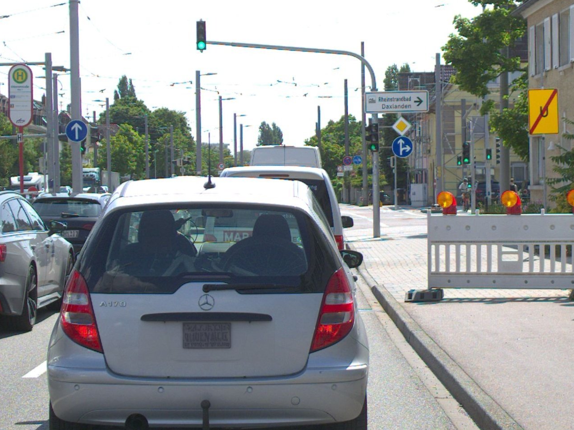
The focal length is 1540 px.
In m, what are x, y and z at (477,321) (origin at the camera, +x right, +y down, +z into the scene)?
(1.99, 1.11, 16.02)

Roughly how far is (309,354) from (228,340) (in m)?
0.43

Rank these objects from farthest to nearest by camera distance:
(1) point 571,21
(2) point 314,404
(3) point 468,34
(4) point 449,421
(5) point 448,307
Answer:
1. (3) point 468,34
2. (1) point 571,21
3. (5) point 448,307
4. (4) point 449,421
5. (2) point 314,404

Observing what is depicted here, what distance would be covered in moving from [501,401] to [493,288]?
9009 mm

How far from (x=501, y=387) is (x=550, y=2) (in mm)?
30051

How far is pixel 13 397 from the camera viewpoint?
1109 centimetres

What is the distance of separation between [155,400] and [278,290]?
33.4 inches

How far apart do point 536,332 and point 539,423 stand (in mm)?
5504

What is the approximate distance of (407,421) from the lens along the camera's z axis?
10188 mm

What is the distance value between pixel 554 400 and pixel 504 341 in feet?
12.0

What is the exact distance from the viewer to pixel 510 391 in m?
10.7

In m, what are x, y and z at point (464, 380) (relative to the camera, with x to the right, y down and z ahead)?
(1.32, 1.23, 11.49)

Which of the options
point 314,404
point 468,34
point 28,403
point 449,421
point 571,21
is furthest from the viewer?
point 468,34

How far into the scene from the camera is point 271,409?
781 cm

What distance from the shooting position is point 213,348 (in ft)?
26.2

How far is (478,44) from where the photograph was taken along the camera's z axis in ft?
148

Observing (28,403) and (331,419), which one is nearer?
(331,419)

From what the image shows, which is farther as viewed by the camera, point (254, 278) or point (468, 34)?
point (468, 34)

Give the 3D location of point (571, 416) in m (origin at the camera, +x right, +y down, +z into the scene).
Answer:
(1.77, 1.24, 9.56)

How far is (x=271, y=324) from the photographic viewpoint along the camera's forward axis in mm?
7851

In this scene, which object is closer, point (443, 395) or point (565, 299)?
point (443, 395)

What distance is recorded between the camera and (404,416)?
10448mm

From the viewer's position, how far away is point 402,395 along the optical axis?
1146 centimetres
